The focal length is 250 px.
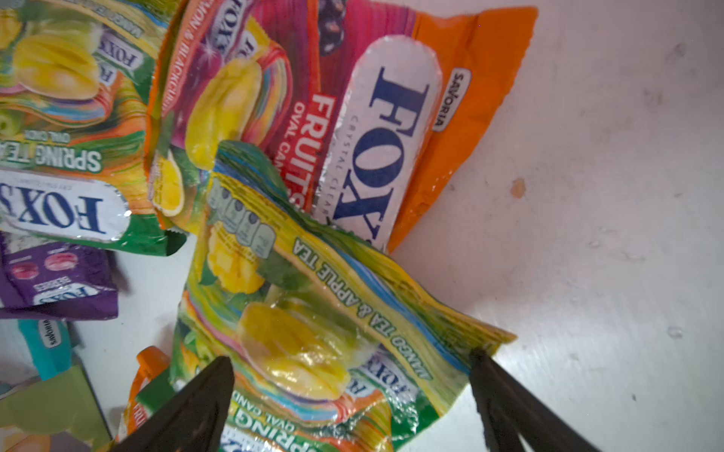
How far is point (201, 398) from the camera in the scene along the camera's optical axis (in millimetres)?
77

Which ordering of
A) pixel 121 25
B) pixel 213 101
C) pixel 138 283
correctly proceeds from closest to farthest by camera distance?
pixel 213 101, pixel 121 25, pixel 138 283

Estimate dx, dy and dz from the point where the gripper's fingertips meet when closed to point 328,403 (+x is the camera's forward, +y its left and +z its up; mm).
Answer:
(5, 9, -15)

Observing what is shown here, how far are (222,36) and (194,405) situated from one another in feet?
0.443

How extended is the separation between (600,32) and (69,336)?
402 millimetres

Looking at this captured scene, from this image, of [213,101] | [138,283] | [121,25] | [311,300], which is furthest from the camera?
[138,283]

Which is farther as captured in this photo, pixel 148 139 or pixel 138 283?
pixel 138 283

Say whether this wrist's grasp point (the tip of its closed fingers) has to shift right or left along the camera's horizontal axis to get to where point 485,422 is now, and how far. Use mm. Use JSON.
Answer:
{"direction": "right", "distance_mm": 46}

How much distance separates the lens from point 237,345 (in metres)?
0.102

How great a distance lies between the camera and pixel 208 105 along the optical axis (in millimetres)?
116

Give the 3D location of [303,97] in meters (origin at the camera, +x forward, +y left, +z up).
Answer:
(0.104, 0.019, 0.049)

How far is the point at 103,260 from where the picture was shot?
0.186 meters

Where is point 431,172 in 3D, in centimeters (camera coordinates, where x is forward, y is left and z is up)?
(10.4, -3.4, 2.0)

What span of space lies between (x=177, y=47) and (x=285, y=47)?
0.058 m

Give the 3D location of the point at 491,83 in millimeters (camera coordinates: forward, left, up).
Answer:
(97, -54, 51)

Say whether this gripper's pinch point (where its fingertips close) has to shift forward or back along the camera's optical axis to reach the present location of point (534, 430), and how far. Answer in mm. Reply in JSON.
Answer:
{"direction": "back", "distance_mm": 31}

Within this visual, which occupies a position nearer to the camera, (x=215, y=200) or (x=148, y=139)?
(x=215, y=200)

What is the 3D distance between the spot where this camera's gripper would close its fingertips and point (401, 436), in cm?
3.8

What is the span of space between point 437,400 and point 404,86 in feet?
0.363

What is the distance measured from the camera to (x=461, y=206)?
118mm

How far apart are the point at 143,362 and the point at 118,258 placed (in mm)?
76

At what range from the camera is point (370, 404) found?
10.1cm

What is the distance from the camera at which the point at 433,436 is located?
0.135m

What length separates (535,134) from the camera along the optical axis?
106 millimetres

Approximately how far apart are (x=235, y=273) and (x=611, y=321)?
15.6cm

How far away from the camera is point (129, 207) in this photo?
0.147 metres

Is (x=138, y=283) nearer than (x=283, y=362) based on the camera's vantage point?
No
